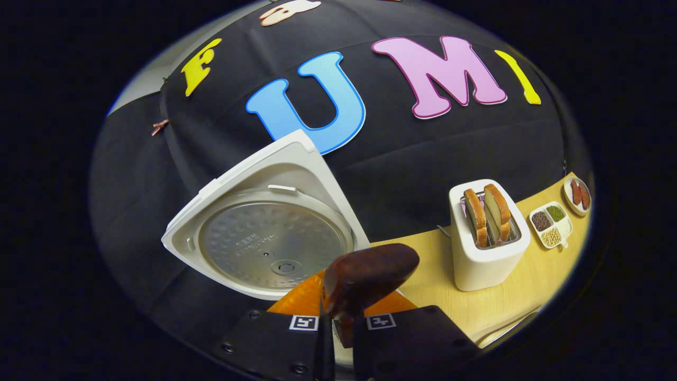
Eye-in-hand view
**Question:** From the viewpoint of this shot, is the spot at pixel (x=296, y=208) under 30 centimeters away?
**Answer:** yes

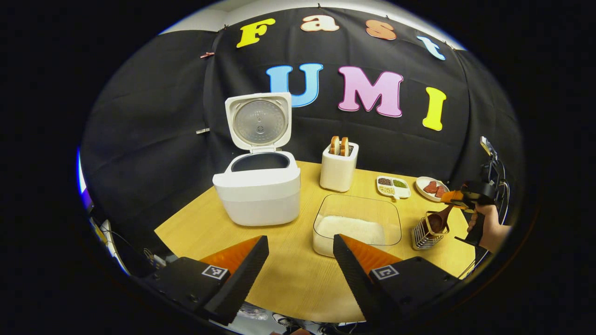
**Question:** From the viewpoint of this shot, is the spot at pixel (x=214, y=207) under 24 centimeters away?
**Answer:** no

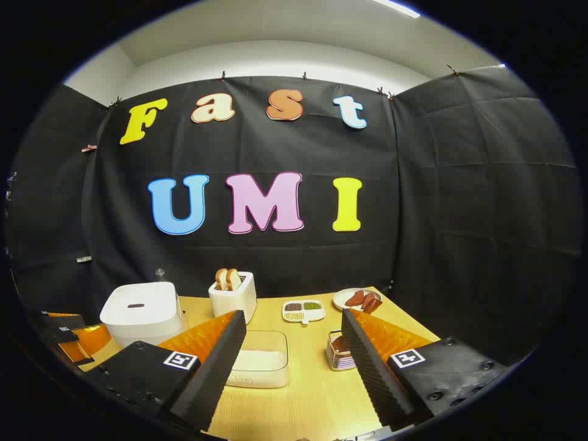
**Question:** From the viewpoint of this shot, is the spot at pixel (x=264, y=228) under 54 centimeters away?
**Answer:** no

